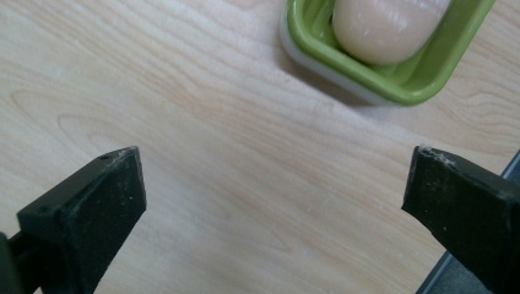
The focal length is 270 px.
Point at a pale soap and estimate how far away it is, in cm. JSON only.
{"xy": [383, 25], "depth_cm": 13.3}
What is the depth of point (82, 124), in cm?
16.7
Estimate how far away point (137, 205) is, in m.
0.087
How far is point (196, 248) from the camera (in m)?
0.182
